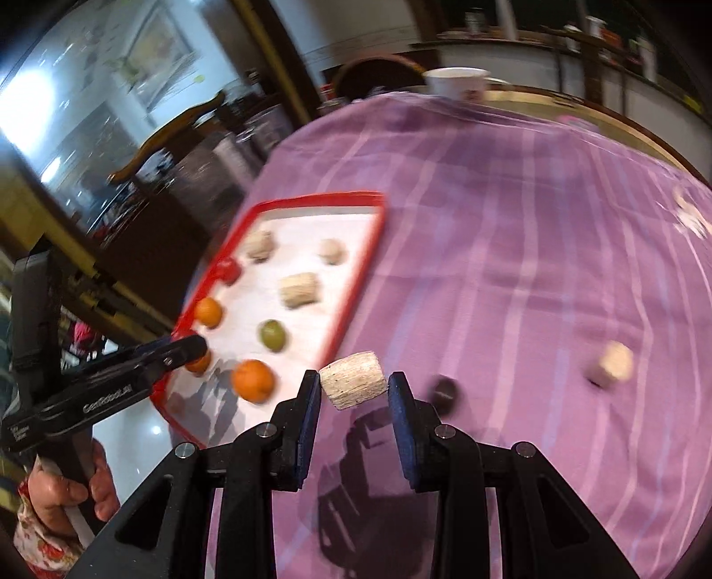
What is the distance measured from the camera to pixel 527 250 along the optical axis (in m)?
0.20

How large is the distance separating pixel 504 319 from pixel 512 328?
10 mm

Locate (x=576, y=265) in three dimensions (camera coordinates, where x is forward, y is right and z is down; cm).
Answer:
(17.7, 19.7, -3.6)

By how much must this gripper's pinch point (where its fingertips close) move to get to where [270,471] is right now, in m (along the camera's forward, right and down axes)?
(-0.064, -0.024, 0.010)

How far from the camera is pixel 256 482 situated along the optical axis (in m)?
0.06

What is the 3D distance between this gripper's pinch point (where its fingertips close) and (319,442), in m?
0.09

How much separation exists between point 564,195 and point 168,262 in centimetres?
126.9

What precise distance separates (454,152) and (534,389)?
0.33 m

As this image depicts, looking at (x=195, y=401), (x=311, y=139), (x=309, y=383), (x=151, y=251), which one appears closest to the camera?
(x=309, y=383)

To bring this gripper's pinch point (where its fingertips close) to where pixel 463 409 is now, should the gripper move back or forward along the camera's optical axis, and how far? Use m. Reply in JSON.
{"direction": "forward", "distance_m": 0.036}

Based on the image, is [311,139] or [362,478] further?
[311,139]

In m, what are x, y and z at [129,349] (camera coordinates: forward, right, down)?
(0.172, -0.186, 0.036)

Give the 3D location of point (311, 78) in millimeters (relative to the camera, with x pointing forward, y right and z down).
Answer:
(1220, -242, -1387)

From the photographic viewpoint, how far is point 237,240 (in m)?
0.34

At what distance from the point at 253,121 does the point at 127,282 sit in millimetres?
904

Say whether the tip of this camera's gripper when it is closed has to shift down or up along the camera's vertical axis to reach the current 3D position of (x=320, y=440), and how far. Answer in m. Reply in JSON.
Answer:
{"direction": "down", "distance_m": 0.063}

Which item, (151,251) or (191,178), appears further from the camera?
(151,251)

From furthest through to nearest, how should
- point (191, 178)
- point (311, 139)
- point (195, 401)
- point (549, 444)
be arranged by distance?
point (191, 178) → point (311, 139) → point (195, 401) → point (549, 444)

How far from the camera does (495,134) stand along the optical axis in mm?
321

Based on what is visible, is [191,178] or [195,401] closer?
[195,401]

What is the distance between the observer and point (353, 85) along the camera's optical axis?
132.0 cm

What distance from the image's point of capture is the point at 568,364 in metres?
0.15

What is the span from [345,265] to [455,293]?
11.4cm

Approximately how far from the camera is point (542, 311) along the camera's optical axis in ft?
0.58

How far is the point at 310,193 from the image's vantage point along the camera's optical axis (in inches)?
13.35

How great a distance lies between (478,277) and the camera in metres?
0.21

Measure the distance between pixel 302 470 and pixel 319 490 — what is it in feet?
0.42
